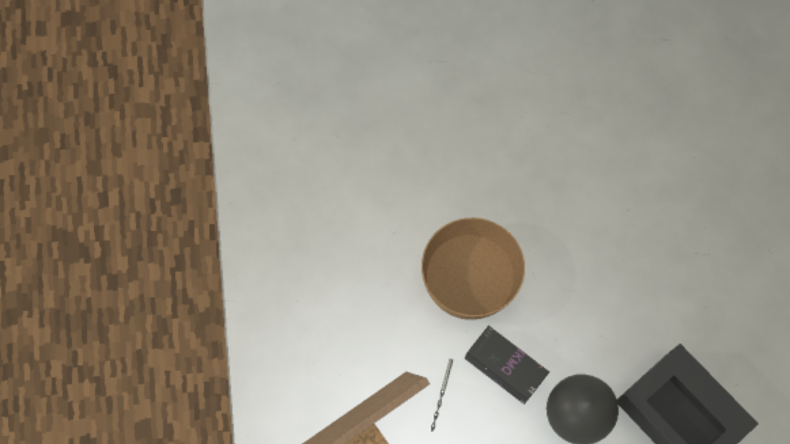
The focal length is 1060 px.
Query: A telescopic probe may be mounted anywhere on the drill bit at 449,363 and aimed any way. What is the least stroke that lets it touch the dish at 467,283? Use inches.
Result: 1.4 in
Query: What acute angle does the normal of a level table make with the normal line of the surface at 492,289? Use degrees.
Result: 0 degrees
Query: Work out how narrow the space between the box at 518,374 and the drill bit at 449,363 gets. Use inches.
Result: 0.4 in
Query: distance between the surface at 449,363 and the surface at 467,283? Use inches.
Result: 2.8 in
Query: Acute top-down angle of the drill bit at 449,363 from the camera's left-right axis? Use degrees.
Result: 75 degrees
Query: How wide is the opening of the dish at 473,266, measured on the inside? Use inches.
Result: 3.3 in
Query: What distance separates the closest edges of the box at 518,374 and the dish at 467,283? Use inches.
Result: 0.3 in
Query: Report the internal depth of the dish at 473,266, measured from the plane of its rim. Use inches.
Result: 1.1 in
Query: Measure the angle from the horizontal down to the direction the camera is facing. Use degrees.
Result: 71 degrees
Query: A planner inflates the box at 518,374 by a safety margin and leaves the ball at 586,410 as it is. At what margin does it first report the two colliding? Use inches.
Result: 0.4 in
